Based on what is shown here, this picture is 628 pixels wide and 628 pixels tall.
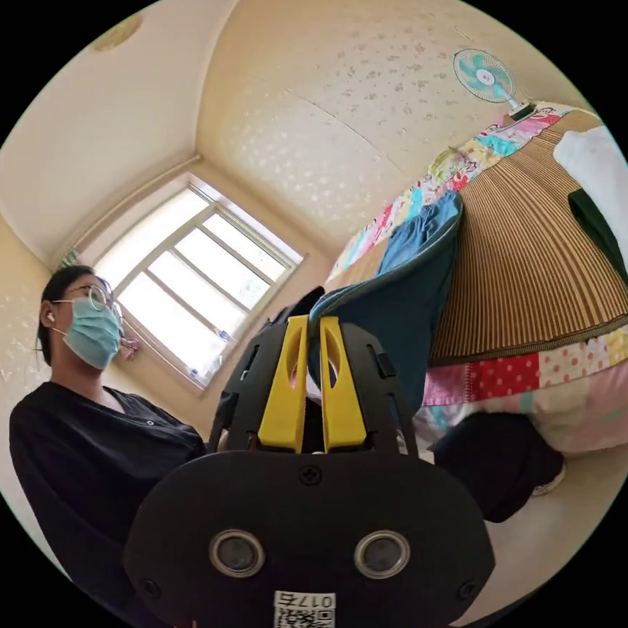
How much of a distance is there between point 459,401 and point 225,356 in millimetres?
2202

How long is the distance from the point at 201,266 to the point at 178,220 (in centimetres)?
97.1

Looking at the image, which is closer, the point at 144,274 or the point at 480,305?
the point at 480,305

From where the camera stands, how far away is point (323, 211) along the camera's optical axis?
233.6 centimetres

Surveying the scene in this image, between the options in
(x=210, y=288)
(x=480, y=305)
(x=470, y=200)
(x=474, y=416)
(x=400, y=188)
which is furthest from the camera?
(x=210, y=288)

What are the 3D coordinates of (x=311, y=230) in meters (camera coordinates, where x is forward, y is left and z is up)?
(2.667, 0.032, 1.186)

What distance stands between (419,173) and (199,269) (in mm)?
2776

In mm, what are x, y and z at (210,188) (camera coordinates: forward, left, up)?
(2484, 1594, 1973)

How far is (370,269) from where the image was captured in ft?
3.782

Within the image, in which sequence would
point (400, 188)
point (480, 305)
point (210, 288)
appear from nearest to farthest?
point (480, 305) → point (400, 188) → point (210, 288)

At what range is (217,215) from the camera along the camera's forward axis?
2.708m

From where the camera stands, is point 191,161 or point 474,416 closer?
point 474,416

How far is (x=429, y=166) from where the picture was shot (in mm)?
1225

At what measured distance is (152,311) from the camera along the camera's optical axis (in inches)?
79.17

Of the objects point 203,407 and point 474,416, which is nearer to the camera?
point 474,416

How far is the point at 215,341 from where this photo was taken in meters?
2.192

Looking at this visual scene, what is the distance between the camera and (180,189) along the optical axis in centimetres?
253.7

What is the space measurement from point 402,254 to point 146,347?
2.528 m

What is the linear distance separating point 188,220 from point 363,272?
2757 millimetres

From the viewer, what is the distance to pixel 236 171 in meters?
2.411

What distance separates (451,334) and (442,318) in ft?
0.204

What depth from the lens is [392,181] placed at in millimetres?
1614

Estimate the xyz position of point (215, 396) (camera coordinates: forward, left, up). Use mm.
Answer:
(1875, 1064, -887)
